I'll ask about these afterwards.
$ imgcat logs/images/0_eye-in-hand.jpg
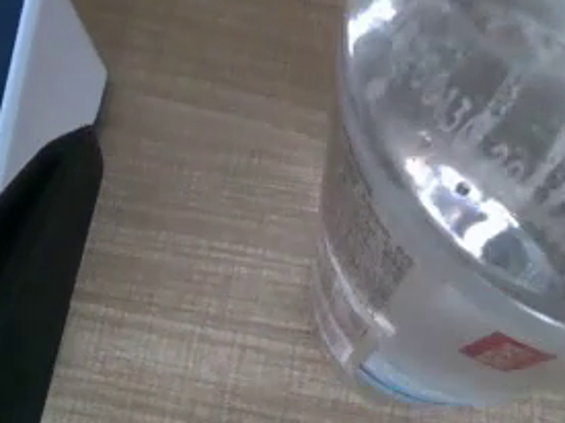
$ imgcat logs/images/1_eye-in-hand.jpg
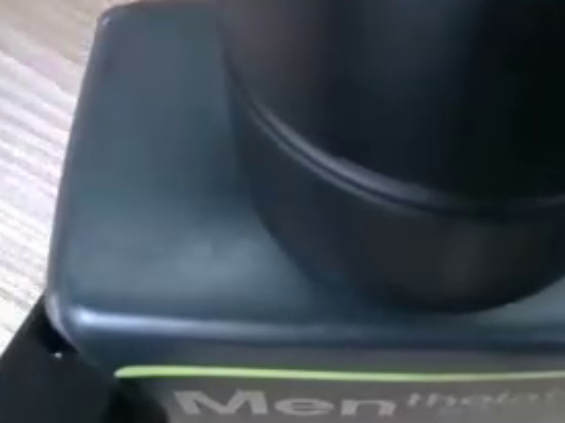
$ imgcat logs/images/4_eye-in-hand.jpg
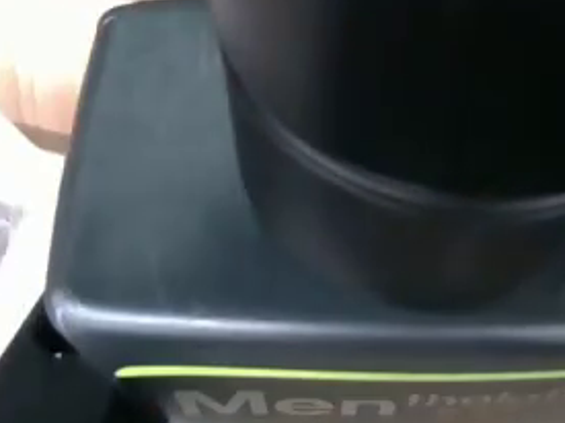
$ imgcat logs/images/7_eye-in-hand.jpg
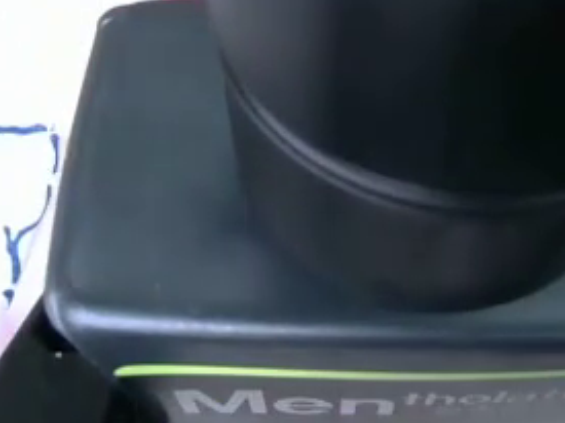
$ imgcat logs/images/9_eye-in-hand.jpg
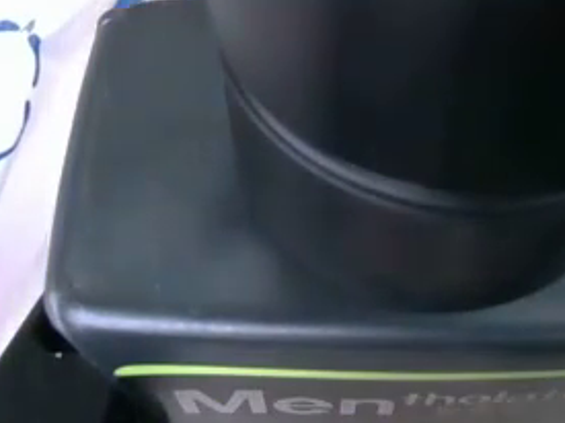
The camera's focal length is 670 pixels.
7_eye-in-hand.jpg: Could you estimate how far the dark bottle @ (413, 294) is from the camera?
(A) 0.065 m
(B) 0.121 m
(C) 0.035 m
(A)
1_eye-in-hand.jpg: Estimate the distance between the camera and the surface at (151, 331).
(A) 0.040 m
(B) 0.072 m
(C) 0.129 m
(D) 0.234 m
(B)
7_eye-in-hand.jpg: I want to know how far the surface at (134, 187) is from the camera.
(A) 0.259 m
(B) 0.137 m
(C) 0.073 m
(C)
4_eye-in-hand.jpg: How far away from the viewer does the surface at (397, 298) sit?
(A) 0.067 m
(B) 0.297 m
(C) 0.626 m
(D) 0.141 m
(A)
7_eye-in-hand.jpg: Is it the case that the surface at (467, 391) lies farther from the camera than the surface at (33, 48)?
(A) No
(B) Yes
(A)
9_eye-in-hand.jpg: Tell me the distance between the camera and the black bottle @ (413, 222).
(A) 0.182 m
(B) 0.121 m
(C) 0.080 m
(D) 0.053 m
(D)
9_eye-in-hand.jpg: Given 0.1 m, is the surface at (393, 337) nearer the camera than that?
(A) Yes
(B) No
(A)
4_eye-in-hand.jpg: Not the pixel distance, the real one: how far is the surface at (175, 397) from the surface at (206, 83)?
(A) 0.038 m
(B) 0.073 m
(A)
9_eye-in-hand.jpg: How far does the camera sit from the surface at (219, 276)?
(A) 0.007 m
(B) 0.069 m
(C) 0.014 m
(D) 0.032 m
(B)
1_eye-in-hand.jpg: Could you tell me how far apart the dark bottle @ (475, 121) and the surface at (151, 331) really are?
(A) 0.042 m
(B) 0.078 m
(A)
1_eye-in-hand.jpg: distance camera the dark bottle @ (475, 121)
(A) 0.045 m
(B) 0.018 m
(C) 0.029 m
(A)
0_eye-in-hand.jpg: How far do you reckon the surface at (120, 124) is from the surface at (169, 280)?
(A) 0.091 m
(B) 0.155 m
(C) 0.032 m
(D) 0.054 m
(D)
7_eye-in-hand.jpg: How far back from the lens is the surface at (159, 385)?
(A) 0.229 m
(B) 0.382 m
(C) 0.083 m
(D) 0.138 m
(C)
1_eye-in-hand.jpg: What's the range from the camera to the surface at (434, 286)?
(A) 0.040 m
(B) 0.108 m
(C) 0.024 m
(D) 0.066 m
(D)
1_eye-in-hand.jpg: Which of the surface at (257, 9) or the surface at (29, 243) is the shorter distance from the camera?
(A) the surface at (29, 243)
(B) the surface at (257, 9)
(B)
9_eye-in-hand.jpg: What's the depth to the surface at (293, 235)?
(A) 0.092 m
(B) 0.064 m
(B)
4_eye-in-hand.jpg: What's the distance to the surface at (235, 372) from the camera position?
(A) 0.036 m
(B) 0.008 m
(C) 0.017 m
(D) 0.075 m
(D)
